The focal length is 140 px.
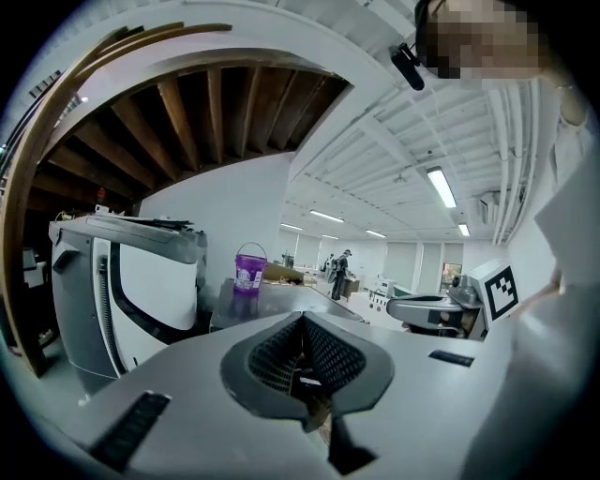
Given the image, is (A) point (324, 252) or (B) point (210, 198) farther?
(A) point (324, 252)

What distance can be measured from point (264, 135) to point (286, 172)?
63.4cm

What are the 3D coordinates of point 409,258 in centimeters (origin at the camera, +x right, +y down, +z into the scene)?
(421.2, 66.2, 462.9)

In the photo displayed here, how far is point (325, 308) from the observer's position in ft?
2.019

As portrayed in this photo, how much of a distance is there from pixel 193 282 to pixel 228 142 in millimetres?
1451

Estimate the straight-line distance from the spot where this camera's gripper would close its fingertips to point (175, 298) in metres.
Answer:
0.576

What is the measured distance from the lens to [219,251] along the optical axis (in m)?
1.560

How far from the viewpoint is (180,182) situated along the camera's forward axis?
4.144 feet

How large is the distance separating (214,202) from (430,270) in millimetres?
6276

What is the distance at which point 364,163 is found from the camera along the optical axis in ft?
6.323

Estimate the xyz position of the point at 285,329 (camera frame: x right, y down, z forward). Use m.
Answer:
(-0.009, 0.059, 0.084)

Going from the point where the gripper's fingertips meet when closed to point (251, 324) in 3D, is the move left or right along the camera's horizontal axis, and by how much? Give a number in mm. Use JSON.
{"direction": "left", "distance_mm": 40}

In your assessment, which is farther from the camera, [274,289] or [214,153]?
[214,153]

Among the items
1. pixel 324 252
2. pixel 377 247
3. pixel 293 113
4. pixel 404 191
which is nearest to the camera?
pixel 293 113

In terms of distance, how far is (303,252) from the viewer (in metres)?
5.928

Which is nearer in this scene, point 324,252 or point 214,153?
point 214,153

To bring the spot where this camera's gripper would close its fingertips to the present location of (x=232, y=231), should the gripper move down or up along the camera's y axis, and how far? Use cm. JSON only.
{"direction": "up", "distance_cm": 17.4}

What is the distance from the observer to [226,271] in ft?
5.308

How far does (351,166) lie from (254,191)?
1580 mm

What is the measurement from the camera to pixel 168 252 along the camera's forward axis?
0.390 metres

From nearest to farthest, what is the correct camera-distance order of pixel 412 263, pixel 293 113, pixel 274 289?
pixel 274 289 < pixel 293 113 < pixel 412 263

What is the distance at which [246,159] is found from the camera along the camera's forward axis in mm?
1563

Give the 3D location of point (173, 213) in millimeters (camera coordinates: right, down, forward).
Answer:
(-1402, -312, 1261)

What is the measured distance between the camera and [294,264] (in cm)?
582.8

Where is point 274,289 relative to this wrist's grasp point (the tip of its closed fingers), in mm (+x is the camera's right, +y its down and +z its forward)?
(-155, 226, 679)

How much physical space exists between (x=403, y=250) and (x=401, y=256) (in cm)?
23.7

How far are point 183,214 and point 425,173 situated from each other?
326.1cm
